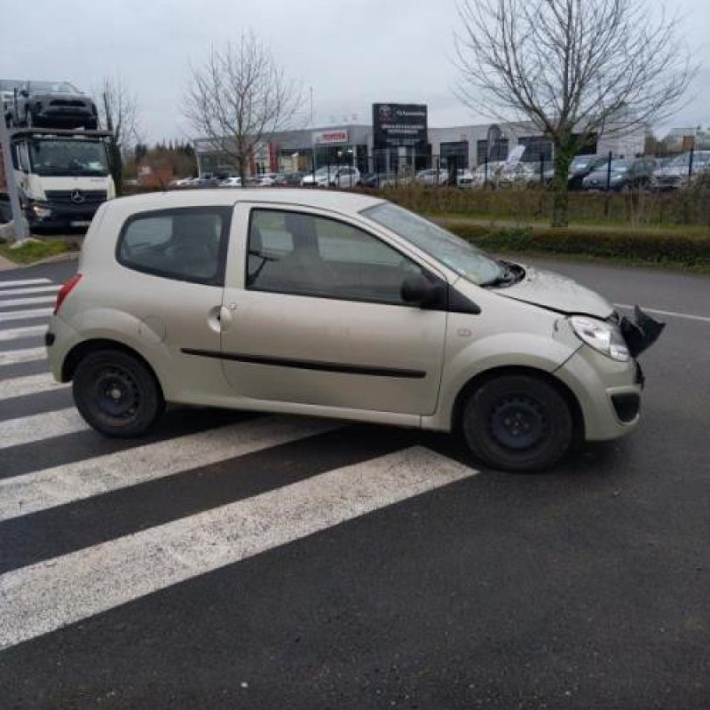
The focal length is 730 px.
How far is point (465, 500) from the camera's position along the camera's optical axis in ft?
13.6

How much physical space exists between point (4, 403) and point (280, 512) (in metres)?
3.25

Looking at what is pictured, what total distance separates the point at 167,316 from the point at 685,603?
11.1 feet

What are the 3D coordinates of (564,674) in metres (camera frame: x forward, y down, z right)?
(2.75, 1.20, 0.79)

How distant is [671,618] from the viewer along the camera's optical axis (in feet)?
9.98

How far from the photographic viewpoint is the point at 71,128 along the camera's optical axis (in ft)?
68.9

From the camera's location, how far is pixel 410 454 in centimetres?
481

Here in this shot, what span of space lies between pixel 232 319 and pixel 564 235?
1212 centimetres

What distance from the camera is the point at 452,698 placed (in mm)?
2635

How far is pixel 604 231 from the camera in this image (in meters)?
15.2

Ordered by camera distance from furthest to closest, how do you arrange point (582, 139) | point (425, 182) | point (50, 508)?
point (425, 182), point (582, 139), point (50, 508)

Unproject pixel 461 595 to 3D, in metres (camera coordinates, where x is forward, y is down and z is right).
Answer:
(3.24, 1.07, 0.47)

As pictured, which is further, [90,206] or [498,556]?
[90,206]

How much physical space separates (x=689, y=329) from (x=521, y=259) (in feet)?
24.4

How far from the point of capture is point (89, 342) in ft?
16.5

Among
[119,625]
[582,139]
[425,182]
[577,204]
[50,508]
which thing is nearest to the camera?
[119,625]

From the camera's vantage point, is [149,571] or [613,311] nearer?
[149,571]

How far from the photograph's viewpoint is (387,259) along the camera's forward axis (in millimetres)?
4492

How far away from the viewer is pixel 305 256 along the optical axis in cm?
464

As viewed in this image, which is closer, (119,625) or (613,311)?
(119,625)

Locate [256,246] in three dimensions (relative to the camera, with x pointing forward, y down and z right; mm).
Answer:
(4711, -701, -638)

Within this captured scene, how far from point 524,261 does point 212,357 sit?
11.6 meters

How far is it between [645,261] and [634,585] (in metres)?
11.8
